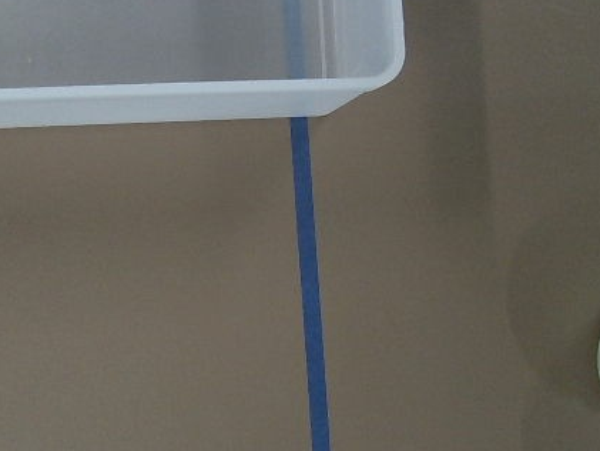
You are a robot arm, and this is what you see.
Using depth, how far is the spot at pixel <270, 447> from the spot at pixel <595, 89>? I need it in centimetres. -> 27.0
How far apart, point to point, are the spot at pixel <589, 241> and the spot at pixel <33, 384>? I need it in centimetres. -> 31.5
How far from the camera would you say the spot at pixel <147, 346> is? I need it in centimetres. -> 34.9
